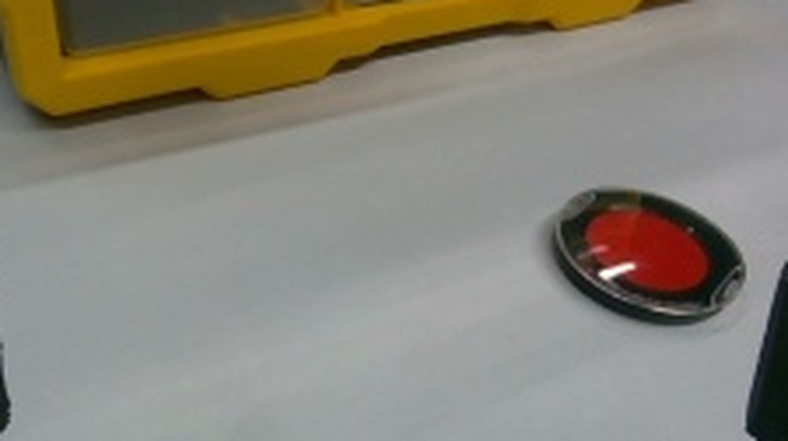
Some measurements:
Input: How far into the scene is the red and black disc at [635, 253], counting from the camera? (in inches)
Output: 9.9
